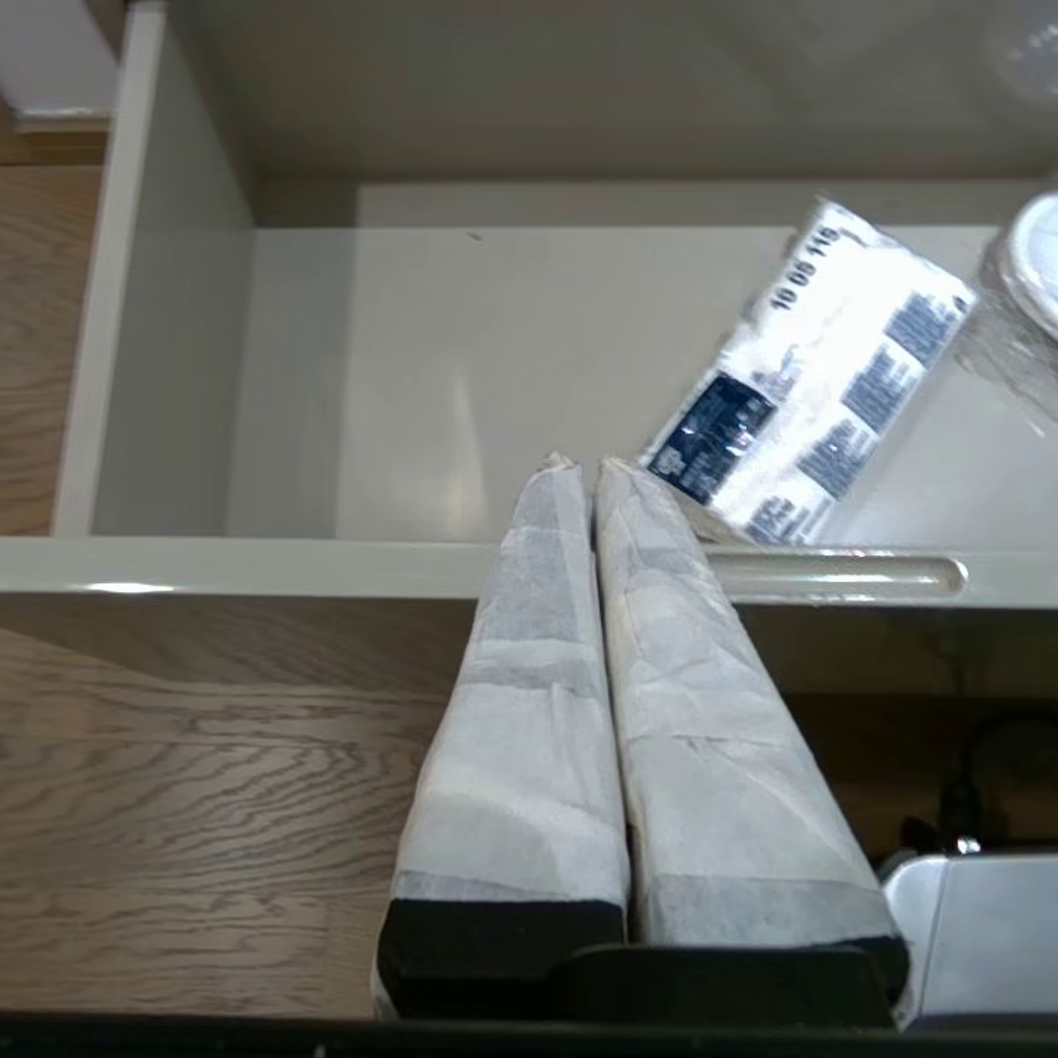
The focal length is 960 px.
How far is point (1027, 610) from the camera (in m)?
0.28
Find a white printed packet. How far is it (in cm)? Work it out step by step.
Position in the image: (810, 388)
Edge pixels: (737, 328), (885, 432)
Size in the image = √((885 - 737)² + (432 - 328)²) = 181 px
Actual size ≈ 9.2 cm
Distance = focal length × actual size / size in the image = 960 × 9.2 / 181 = 48.8 cm
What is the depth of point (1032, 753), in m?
0.83
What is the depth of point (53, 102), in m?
1.03
